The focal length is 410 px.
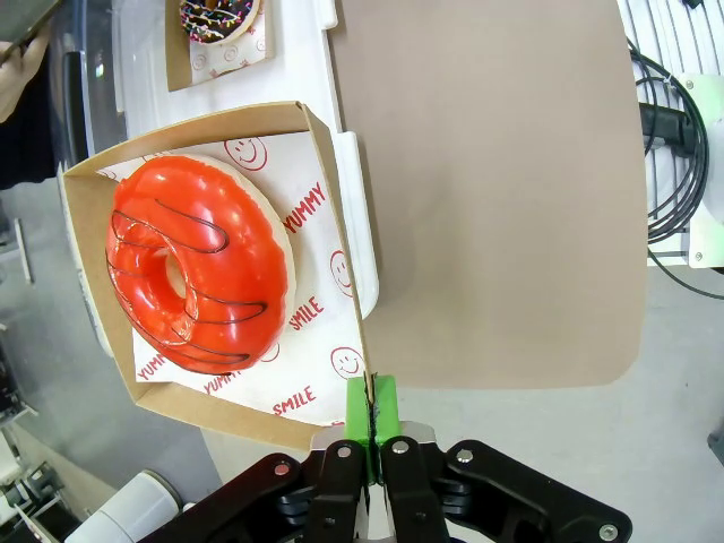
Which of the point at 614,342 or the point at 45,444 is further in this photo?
the point at 45,444

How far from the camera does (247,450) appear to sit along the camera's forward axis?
6.370ft

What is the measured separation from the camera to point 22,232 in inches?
89.64

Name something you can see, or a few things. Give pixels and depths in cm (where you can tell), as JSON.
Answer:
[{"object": "cardboard carton", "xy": [329, 170]}, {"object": "red-glazed donut", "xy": [194, 266], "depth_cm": 12.9}]

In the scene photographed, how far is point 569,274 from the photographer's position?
1.089ft

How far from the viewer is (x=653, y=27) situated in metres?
0.335

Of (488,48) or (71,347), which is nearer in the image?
(488,48)

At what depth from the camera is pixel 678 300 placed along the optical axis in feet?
3.282

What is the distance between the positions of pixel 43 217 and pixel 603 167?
293.6cm

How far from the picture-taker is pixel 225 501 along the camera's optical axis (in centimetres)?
8.3

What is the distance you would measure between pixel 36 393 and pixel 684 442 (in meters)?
4.776

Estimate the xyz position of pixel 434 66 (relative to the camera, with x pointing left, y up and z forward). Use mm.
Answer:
(-64, 182, 319)

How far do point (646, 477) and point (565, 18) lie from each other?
1.651 meters

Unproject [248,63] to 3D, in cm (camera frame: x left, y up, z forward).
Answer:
(11.2, 21.2, 36.0)

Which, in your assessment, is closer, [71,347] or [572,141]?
[572,141]

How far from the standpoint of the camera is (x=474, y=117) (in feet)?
1.056

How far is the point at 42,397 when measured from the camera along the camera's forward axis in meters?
2.925

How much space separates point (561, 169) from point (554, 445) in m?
1.307
